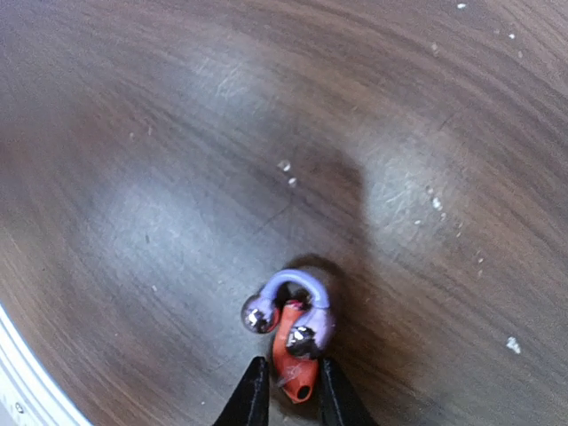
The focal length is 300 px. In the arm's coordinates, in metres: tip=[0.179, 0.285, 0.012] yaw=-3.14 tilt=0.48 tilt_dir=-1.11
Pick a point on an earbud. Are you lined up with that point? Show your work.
Earbud: pixel (311, 335)
Where the gripper would land: (293, 372)
Gap right in the image ≈ 0.008 m
Gap up in the image ≈ 0.017 m
Image right, in the arm's axes = (cos(yaw), sin(yaw)) = (cos(-3.14), sin(-3.14)) = (-1.000, -0.002)
Image up, in the arm's axes = (-sin(yaw), cos(yaw)) = (0.002, -1.000)
Move = gap right × image right + gap up × image up = 0.008 × (-1.000, -0.002) + 0.017 × (0.002, -1.000) = (-0.008, -0.017) m
Goal = tip + move = (0.179, 0.285) + (-0.008, -0.017) = (0.171, 0.268) m
Length of the move = √((-0.008)² + (-0.017)²) = 0.019 m
Lined up (within 0.02 m)? 0.019 < 0.02, so yes
